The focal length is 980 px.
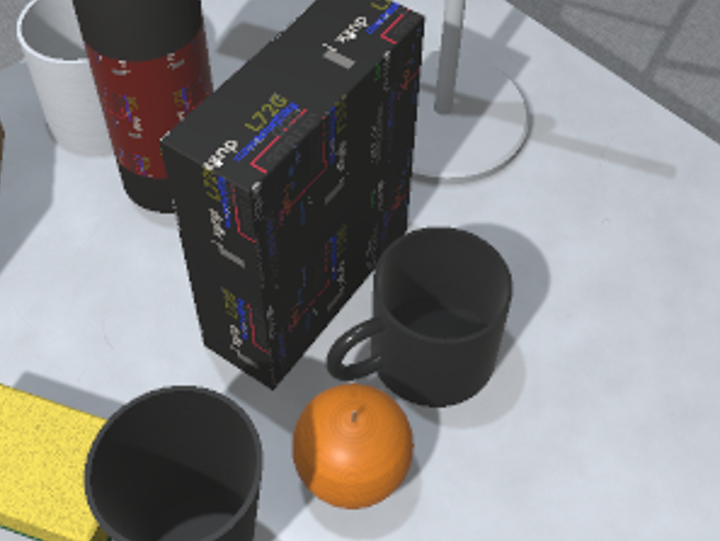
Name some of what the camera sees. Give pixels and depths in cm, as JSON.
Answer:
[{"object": "mug", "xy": [432, 302], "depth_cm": 66.7}, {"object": "sponge", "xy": [20, 469], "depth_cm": 56.6}, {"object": "cup", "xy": [178, 486], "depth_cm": 57.5}]

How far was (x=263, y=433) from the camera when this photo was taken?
617mm

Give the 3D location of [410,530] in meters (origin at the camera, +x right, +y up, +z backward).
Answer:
(0.030, -0.150, -0.584)

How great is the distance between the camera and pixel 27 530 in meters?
0.56

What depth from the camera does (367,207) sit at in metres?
0.61

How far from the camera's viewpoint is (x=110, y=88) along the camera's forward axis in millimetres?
614

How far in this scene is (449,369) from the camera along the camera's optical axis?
588mm

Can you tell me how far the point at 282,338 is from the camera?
1.966 ft

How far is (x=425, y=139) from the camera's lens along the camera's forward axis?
737mm

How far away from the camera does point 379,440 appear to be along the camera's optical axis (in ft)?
1.80

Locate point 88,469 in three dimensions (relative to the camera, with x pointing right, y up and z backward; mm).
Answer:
(-131, -95, -484)
